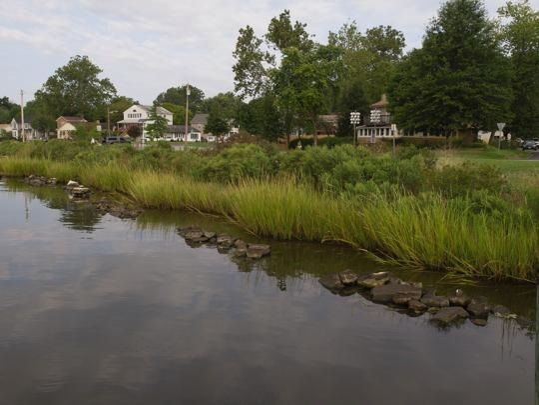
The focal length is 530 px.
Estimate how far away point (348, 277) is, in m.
8.46
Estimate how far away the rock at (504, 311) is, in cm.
711.3
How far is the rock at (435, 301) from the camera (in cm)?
735.2
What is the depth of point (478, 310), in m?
7.12
